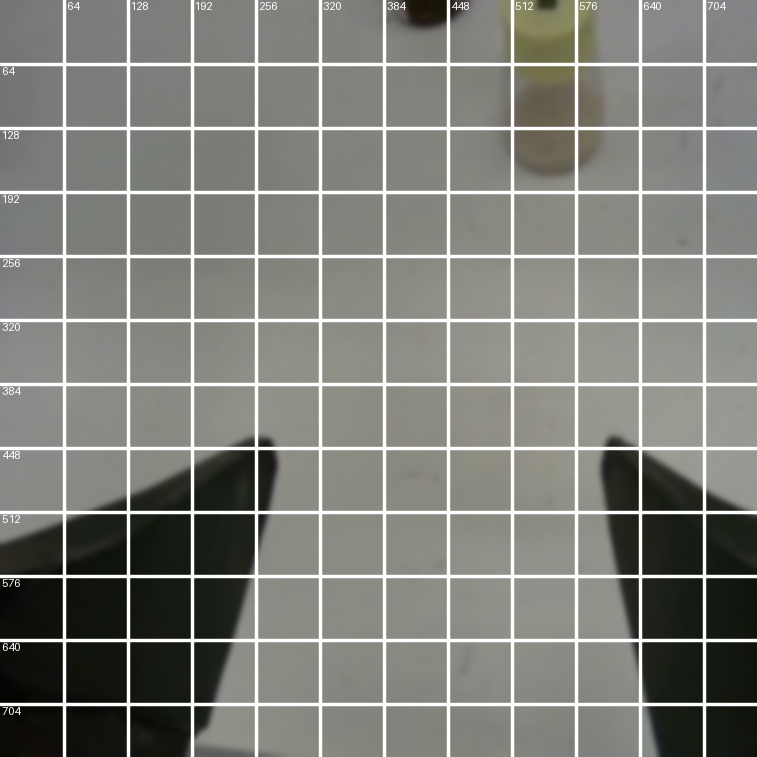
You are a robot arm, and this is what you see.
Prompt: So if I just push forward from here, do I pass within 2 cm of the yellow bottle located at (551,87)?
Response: No.

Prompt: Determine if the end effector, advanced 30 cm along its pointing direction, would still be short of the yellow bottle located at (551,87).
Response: No.

